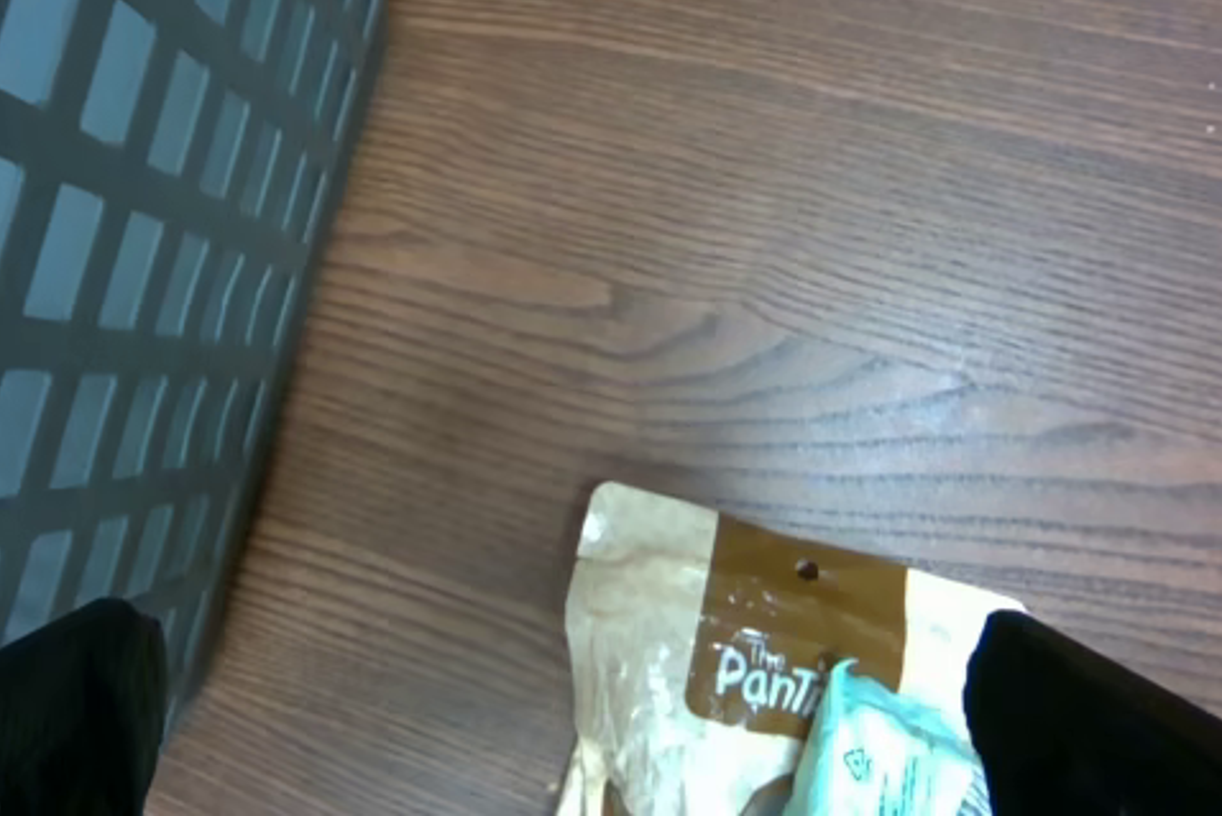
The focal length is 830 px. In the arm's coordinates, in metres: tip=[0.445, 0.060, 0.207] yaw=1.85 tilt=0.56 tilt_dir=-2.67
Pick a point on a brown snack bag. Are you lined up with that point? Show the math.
Brown snack bag: pixel (719, 610)
Going straight down, the gripper lands at: (616, 508)
Gap right in the picture ≈ 0.034 m
Gap up in the picture ≈ -0.031 m
Picture right, in the arm's axes = (cos(yaw), sin(yaw)) = (cos(1.85), sin(1.85)) = (-0.276, 0.961)
Picture up, in the arm's axes = (-sin(yaw), cos(yaw)) = (-0.961, -0.276)
Move = gap right × picture right + gap up × picture up = 0.034 × (-0.276, 0.961) + (-0.031) × (-0.961, -0.276) = (0.020, 0.041) m
Target = tip + move = (0.445, 0.060) + (0.020, 0.041) = (0.465, 0.101) m
Length of the move = √(0.020² + 0.041²) = 0.046 m
Lined up (within 0.02 m)? 0.046 ≥ 0.02, so no
